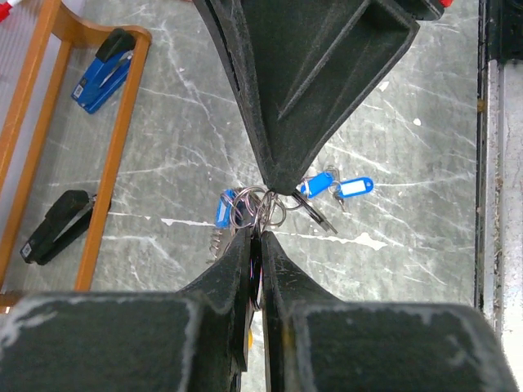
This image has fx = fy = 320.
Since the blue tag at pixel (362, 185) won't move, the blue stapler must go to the right in the image to meet it.
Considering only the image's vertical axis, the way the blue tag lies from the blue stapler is down.
